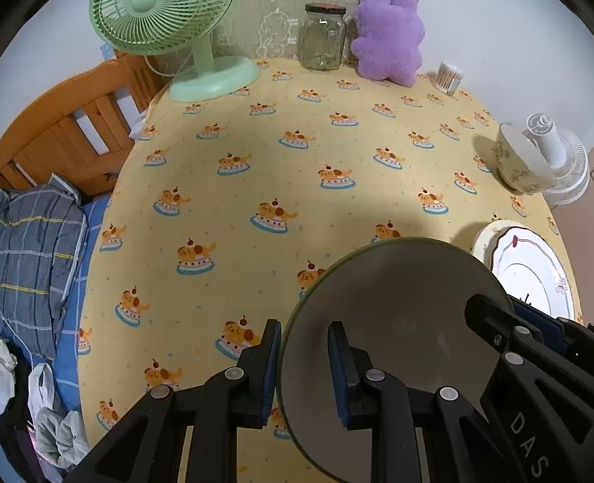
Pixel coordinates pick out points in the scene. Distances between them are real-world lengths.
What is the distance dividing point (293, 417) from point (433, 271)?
96 millimetres

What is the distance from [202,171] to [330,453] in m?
0.282

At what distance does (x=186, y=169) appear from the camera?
0.263m

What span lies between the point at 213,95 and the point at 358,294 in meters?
0.386

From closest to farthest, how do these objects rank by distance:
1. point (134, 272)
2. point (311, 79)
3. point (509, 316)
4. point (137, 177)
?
point (509, 316)
point (134, 272)
point (137, 177)
point (311, 79)

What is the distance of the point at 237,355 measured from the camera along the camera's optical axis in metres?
0.176

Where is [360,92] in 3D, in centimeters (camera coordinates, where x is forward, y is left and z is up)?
(35.3, -10.4, 25.4)

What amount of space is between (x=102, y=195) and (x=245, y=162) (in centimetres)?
77.4

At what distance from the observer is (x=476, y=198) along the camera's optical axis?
10.24 inches

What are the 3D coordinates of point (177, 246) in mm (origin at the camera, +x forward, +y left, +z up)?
(218, 115, -3)

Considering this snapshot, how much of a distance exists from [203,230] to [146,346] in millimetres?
122

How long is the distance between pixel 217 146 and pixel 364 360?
0.285 metres

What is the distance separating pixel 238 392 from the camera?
0.216 feet

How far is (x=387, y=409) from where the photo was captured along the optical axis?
5.4 centimetres

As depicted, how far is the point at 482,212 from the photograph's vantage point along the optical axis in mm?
250

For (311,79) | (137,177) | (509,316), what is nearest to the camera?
(509,316)

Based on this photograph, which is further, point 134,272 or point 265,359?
point 134,272

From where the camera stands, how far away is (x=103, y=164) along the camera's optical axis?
0.573 metres

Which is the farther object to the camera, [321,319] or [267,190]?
[267,190]

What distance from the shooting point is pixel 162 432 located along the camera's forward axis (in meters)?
0.044

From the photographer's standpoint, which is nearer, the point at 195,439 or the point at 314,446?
the point at 195,439

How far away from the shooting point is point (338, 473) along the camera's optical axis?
0.074 metres

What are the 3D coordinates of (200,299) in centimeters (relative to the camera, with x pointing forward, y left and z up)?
(19.6, 8.3, -4.8)
